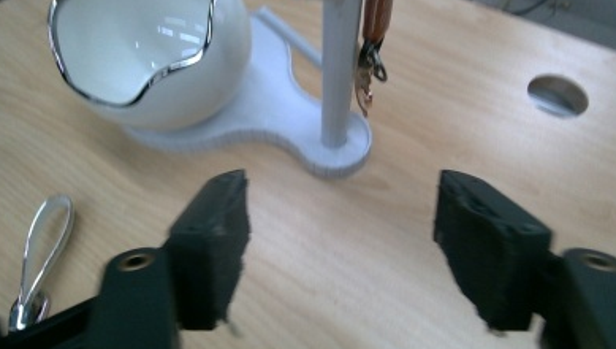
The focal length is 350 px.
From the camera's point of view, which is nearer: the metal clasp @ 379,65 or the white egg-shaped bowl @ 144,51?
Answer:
Looks like the metal clasp.
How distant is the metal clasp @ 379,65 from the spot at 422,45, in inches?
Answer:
About 6.5in.
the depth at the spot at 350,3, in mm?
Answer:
About 161mm.
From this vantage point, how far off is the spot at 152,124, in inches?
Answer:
It's 9.1in away.
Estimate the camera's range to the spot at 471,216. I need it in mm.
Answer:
Around 80mm.
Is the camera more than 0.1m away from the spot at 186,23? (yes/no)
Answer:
yes
